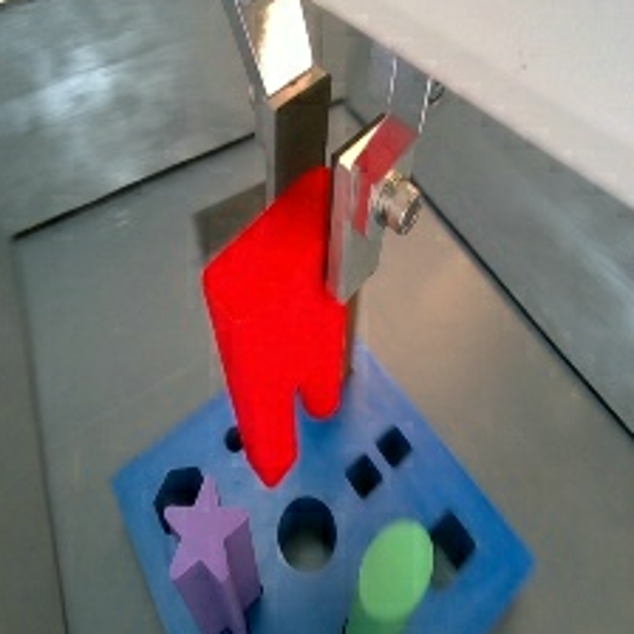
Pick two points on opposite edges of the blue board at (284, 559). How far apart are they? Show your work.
Actual size ~ 24.2 cm
Endpoints: (157, 607), (477, 487)
Size in the image = sqrt((477 - 157)**2 + (607 - 487)**2) = 342 px
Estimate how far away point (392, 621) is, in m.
0.204
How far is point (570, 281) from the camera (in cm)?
45.6
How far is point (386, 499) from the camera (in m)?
0.335
